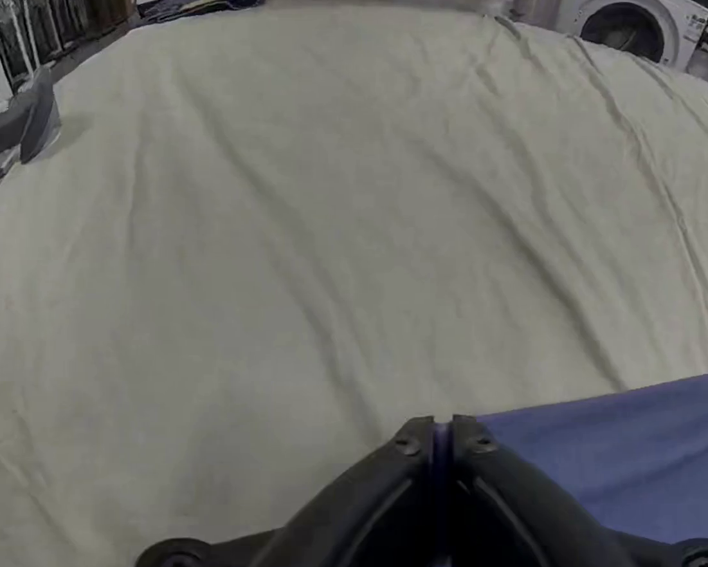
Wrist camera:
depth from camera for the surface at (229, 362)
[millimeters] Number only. 205
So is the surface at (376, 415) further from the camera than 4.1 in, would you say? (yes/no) Yes
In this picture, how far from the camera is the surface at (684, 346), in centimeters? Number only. 19
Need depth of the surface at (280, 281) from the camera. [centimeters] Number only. 23
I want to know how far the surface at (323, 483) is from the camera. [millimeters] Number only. 170
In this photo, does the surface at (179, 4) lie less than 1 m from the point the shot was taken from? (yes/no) Yes
